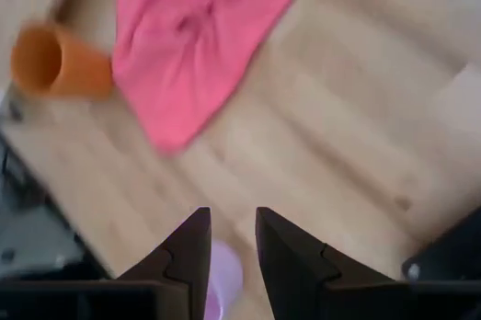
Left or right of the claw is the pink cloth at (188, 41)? left
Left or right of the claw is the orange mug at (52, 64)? left
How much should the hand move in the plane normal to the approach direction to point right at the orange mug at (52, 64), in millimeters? 218 left, 47 up
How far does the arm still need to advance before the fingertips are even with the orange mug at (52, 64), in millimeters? 318
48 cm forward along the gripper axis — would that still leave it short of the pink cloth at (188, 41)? Nope
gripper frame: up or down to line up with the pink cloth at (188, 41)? up
